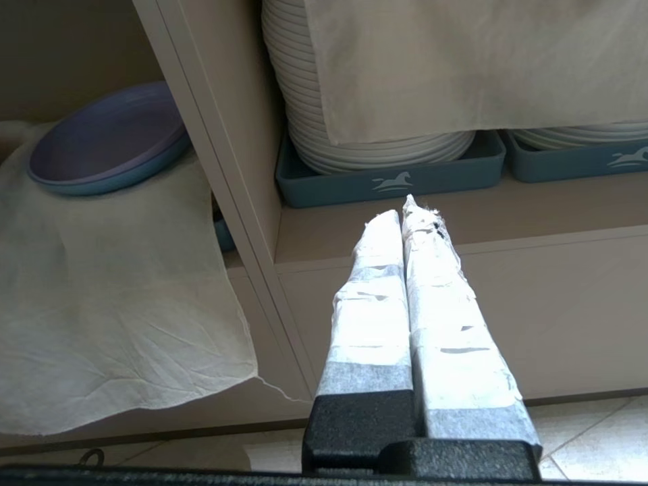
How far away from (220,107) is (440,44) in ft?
0.664

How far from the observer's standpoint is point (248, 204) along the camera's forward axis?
40.5 centimetres

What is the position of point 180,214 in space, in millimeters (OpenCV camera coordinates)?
(-143, -28, 454)

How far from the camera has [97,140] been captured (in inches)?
21.68

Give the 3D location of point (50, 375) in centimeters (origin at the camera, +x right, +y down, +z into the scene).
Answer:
(-29.5, 14.4, 49.8)

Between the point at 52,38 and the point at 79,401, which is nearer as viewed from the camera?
the point at 79,401

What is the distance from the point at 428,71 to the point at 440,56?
0.017m

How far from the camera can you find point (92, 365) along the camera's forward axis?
1.623ft

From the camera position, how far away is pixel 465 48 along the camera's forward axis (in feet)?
1.253

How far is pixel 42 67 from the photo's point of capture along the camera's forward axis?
0.684m

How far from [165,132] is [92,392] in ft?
0.996

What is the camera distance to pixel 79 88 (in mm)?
702

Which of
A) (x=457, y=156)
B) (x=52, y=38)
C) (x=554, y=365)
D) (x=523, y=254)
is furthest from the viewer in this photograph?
(x=52, y=38)

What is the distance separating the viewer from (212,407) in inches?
26.44

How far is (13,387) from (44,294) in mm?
120

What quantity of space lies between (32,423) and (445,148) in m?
0.560

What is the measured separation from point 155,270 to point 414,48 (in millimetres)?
336

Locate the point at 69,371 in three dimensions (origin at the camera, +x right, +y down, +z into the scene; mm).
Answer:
(-274, 140, 497)

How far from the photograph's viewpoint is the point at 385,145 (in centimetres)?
45.9

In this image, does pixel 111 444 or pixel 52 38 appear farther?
pixel 111 444

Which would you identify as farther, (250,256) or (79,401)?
(79,401)

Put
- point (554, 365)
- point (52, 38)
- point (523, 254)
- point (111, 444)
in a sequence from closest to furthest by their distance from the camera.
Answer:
point (523, 254) → point (554, 365) → point (52, 38) → point (111, 444)

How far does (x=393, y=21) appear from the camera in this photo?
376 mm
